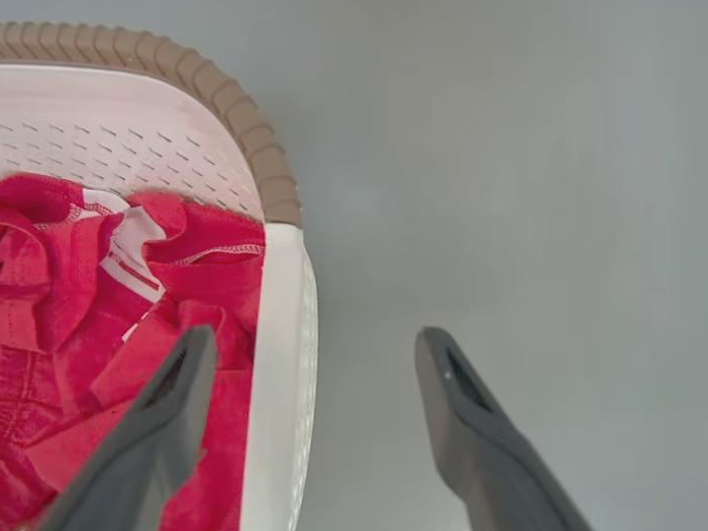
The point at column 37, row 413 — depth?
Somewhere near 20.5 cm.
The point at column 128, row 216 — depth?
Somewhere near 20.9 cm.
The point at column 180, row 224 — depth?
Somewhere near 19.8 cm.
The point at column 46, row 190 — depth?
Somewhere near 20.8 cm.
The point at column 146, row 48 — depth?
Somewhere near 14.0 cm.
